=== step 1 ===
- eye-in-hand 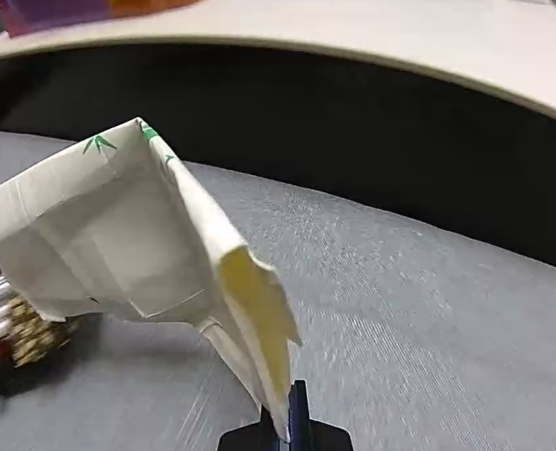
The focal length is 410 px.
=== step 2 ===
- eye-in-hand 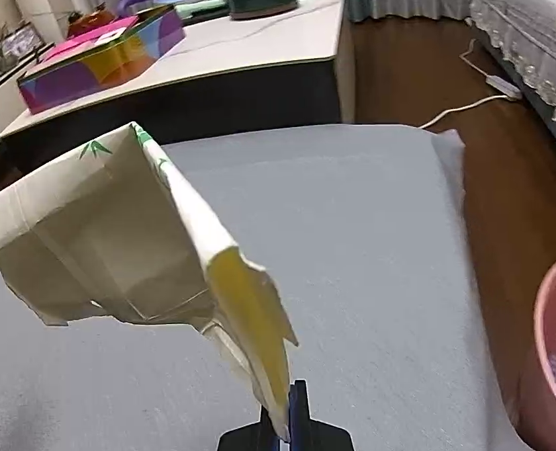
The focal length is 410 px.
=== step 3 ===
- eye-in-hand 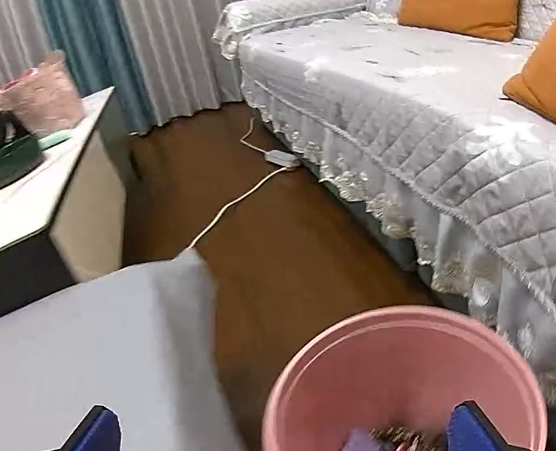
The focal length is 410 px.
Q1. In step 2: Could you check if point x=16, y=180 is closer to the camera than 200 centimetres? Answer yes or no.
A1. Yes.

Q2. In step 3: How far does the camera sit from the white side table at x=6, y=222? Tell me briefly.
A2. Looks like 50 centimetres.

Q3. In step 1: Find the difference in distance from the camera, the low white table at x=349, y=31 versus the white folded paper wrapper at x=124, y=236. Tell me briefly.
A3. About 8 centimetres.

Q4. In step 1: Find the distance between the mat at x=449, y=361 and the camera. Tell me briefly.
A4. Somewhere near 17 centimetres.

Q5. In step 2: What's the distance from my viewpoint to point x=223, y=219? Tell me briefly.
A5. About 42 centimetres.

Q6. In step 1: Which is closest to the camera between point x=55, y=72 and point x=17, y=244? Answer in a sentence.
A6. The closer one is point x=17, y=244.

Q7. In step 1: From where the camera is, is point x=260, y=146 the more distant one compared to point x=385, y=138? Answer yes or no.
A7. Yes.

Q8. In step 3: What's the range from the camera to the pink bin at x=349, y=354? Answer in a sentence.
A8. Its depth is about 41 centimetres.

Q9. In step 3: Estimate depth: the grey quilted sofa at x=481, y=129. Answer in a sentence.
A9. It's 44 centimetres away.

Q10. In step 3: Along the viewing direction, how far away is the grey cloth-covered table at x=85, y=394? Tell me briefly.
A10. 34 centimetres.

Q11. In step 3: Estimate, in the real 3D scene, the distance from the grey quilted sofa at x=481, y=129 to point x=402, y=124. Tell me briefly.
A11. Roughly 17 centimetres.

